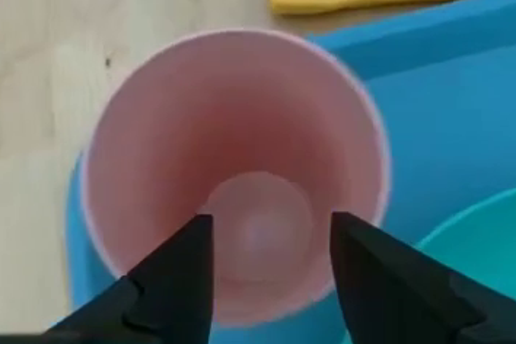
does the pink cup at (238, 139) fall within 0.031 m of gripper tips no
